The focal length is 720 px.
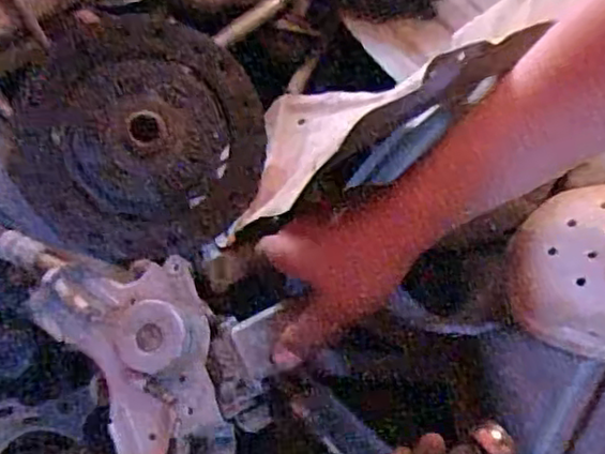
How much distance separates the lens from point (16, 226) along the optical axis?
54.6 centimetres

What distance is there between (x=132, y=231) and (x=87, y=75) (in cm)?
12.5

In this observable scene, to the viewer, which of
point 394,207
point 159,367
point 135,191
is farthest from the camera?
point 135,191

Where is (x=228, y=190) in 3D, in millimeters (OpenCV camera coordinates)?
(-57, -28, 556)

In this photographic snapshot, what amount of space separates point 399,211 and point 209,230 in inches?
7.94

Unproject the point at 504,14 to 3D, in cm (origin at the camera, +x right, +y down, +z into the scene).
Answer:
(13.7, -14.4, 48.8)

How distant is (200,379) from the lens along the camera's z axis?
45.9cm

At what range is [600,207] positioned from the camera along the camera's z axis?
0.41 meters

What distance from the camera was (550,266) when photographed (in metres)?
0.40

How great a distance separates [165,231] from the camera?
544 mm

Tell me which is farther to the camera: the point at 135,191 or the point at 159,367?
the point at 135,191

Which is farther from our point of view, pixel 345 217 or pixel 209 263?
pixel 209 263

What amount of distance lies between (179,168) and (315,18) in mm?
246

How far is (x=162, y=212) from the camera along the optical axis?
54.5cm

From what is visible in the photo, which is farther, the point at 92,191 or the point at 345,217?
the point at 92,191

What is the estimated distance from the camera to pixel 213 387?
0.46 m

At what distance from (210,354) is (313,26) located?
37.5cm

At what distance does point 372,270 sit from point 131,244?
0.698 ft

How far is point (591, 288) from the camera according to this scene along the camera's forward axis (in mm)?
390

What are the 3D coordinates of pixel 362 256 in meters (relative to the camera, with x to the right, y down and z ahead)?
(0.034, 0.017, 0.410)

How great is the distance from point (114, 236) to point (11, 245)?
71 mm

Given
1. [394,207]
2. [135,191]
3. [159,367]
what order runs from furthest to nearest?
1. [135,191]
2. [159,367]
3. [394,207]

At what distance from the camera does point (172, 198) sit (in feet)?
1.79
